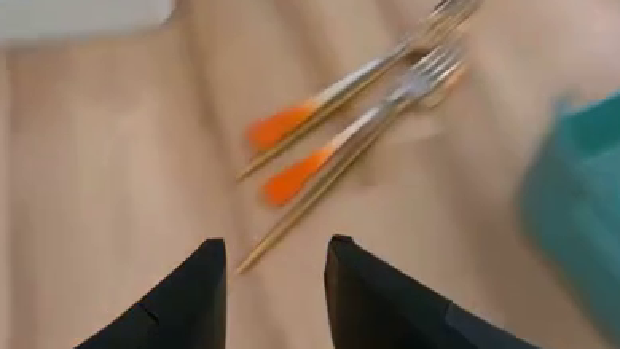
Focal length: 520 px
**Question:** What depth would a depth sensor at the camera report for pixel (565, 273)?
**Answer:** 11.5 inches, roughly.

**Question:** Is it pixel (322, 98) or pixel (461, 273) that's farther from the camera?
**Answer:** Pixel (322, 98), I'd say.

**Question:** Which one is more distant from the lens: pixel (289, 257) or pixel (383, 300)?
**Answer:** Pixel (289, 257), by depth.

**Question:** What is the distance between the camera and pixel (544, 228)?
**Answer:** 11.6 inches or so.

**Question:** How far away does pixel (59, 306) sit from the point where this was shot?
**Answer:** Pixel (59, 306) sits about 10.4 inches away.

